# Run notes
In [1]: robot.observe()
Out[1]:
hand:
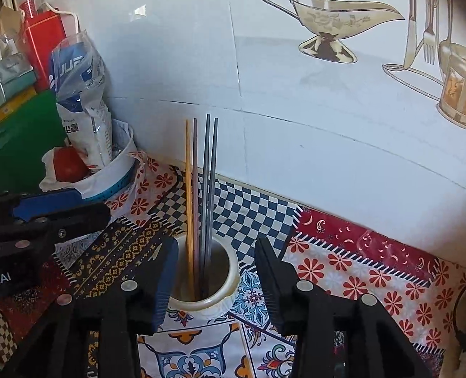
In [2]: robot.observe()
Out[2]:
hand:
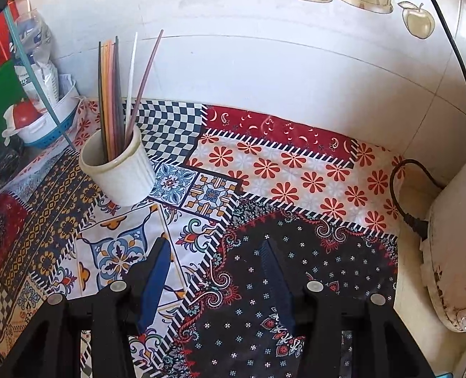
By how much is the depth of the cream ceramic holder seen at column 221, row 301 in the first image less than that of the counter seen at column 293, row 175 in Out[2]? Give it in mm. 125 millimetres
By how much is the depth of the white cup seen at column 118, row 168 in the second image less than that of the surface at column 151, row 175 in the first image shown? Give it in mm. 212 millimetres
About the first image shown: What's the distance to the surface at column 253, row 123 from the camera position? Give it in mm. approximately 269 millimetres
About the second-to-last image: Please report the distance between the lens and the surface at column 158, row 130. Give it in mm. approximately 381 millimetres
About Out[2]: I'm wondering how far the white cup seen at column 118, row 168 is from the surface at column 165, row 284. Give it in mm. approximately 149 millimetres
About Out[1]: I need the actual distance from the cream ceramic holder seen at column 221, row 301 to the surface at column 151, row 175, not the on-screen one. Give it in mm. approximately 330 millimetres
